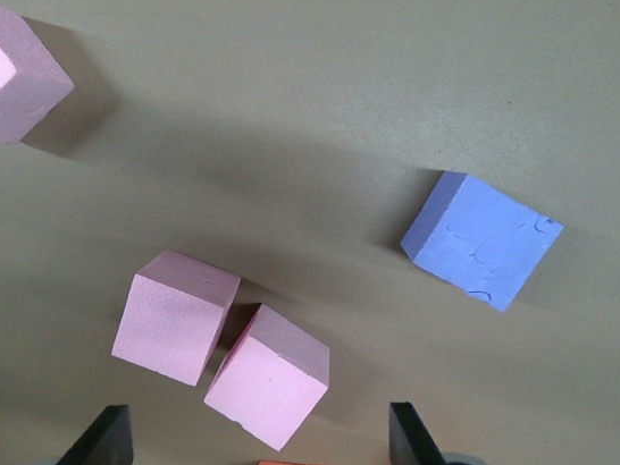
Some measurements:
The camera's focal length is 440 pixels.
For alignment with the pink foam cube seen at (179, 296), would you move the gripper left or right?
Left.
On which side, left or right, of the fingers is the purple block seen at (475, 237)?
Right.
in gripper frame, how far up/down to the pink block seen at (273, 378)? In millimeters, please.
Down by 35 mm.
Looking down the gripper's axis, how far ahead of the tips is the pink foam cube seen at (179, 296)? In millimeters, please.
109 mm.
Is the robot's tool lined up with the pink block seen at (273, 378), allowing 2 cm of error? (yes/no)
No.
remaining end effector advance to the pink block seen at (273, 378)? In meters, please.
0.112 m.
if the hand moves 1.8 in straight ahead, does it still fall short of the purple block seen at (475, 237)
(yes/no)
Yes.
